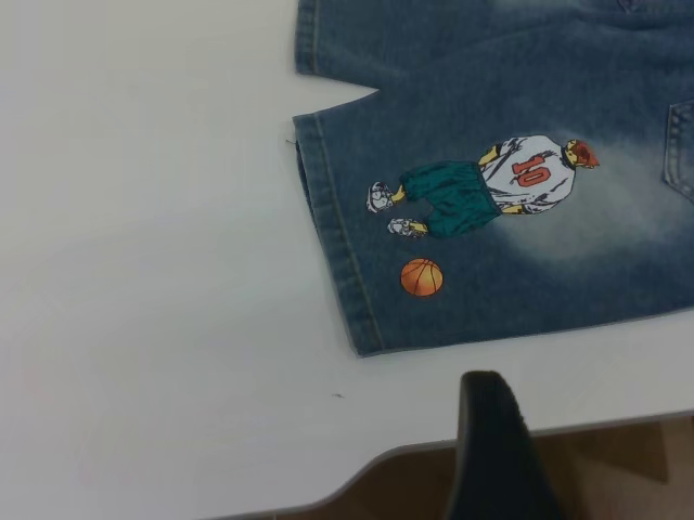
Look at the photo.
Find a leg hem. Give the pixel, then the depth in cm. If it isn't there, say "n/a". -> (337, 261), 44 cm
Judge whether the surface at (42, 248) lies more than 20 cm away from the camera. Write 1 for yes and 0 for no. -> 1
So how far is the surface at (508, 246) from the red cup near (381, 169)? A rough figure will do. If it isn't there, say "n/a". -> n/a
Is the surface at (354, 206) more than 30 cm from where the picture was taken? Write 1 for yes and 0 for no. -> 1
